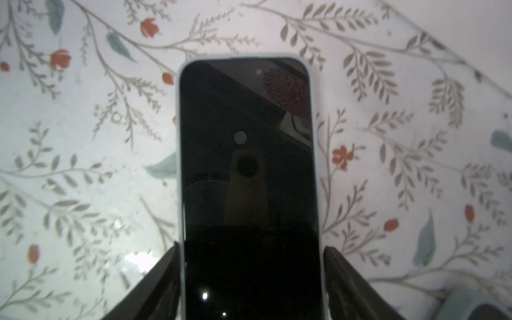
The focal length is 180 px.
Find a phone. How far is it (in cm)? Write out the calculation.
Pixel: (253, 267)
Opposite edges: (178, 190), (318, 187)
Span in the image = sqrt((318 - 178)**2 + (190 - 187)**2) = 140 px
Real span ~ 7.7 cm
Distance from the camera = focal length * real span / span in the image = 180 * 7.7 / 140 = 9.9 cm
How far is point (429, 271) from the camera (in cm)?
10.7
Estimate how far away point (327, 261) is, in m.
0.09
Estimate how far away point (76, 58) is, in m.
0.10
